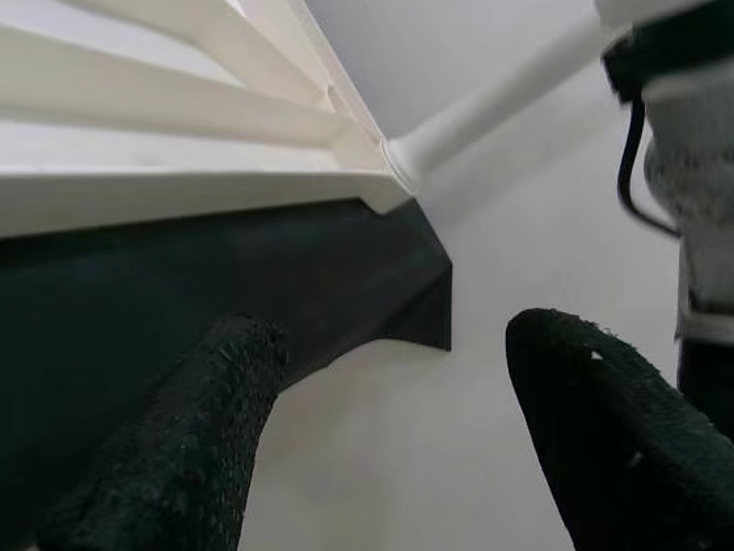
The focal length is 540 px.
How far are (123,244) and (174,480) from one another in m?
0.141

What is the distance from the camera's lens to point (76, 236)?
0.543ft

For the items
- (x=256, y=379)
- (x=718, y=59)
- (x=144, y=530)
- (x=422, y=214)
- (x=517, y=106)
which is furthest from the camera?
(x=422, y=214)

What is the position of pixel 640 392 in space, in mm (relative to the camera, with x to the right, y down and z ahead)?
(34, 15, 67)

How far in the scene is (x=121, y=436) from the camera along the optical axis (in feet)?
0.201

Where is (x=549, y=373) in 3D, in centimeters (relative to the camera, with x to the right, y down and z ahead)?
(2.8, 1.5, 8.3)

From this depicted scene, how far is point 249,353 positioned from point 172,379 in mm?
14

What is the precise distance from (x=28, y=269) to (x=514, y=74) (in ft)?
1.184

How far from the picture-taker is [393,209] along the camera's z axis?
0.474 metres

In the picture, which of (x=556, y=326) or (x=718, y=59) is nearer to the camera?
(x=556, y=326)

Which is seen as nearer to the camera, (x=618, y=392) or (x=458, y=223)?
(x=618, y=392)

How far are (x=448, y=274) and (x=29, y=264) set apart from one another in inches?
18.30

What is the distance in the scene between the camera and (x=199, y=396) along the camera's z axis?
67 millimetres

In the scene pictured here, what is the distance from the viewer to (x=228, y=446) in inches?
2.68

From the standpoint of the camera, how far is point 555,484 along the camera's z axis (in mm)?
79

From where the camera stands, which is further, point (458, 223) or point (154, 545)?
point (458, 223)

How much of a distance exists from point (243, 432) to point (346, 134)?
358 mm

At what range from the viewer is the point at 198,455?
6.1 centimetres

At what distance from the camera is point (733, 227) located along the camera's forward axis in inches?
8.24

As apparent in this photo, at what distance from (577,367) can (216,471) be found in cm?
5.1

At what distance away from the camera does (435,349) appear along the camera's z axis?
0.619 meters

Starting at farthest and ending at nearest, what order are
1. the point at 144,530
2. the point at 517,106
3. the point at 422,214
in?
the point at 422,214 > the point at 517,106 > the point at 144,530

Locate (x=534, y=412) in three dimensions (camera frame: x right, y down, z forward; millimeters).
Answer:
(28, 23, 89)
